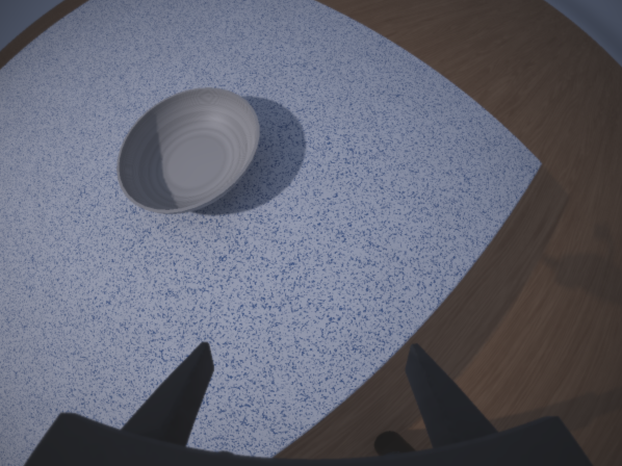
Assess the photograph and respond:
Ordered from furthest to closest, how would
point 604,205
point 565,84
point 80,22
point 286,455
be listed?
point 565,84, point 604,205, point 286,455, point 80,22

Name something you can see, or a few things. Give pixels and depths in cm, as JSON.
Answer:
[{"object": "bowl", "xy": [187, 151], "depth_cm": 30.7}]

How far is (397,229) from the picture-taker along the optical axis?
282mm

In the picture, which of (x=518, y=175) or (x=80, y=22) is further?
(x=80, y=22)

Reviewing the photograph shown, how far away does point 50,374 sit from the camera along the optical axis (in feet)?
0.71

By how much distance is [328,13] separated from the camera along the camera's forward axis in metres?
0.42

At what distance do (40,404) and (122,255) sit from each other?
220 mm

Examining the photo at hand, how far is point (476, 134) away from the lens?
32.9 centimetres

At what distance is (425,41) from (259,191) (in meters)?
1.71

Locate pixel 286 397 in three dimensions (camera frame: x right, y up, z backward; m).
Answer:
(-0.021, -0.140, -0.228)

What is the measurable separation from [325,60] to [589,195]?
1.61 meters

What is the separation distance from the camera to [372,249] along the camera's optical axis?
275mm

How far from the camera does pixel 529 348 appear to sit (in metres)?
0.84

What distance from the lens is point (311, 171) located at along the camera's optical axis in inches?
11.94

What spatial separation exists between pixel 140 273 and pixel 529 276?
1225mm

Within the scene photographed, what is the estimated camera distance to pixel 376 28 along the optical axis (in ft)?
4.69

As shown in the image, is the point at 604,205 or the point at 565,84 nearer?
the point at 604,205

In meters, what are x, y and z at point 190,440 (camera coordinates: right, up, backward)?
(-0.109, -0.187, -0.210)
